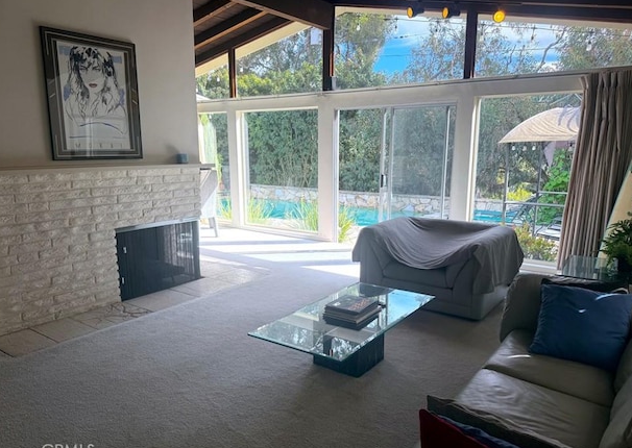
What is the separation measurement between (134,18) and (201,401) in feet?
11.0

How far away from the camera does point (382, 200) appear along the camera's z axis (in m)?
5.96

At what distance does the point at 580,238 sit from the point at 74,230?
4741 mm

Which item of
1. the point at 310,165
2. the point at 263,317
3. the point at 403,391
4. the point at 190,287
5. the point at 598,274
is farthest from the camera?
the point at 310,165

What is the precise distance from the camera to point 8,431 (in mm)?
2104

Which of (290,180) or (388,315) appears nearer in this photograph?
(388,315)

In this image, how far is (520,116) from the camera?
15.8 feet

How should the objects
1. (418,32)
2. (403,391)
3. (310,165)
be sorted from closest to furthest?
1. (403,391)
2. (418,32)
3. (310,165)

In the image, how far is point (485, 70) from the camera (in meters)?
4.88

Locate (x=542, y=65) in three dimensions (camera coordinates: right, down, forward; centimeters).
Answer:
(241, -169, 460)

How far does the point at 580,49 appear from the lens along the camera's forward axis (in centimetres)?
440

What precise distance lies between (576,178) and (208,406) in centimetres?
410

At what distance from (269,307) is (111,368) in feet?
4.54

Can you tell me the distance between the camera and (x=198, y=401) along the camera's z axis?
237cm

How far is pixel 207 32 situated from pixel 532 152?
4.89 meters

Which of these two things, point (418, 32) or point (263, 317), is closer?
point (263, 317)

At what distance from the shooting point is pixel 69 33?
3410mm

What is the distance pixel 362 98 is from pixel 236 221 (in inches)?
123

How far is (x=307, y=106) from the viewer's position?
6.33m

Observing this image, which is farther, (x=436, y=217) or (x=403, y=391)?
(x=436, y=217)

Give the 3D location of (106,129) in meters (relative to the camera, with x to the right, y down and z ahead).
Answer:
(-1.81, -0.82, 3.73)

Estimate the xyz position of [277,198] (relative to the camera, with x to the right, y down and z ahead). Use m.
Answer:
(-0.63, -0.42, 7.11)

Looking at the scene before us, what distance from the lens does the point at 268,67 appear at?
657 centimetres
